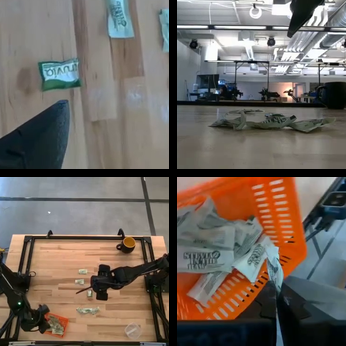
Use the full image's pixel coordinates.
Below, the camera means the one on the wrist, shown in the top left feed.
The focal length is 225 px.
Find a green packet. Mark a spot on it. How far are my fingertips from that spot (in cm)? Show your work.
Where the fingertips would meet: at (125, 108), depth ≈ 10.9 cm
Green packet: at (59, 74), depth ≈ 26.9 cm
Ahead = object depth - fingertip depth = 26.9 - 10.9 = 16.0 cm
Right of the fingertips ≈ -6.3 cm
Down from the fingertips ≈ -1.3 cm
Distance = sqrt(ahead^2 + right^2 + down^2) = sqrt(16.0^2 + (-6.3)^2 + (-1.3)^2) = 17.2 cm
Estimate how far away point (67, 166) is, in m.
0.266
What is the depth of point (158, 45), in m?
0.307
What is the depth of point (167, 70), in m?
0.306
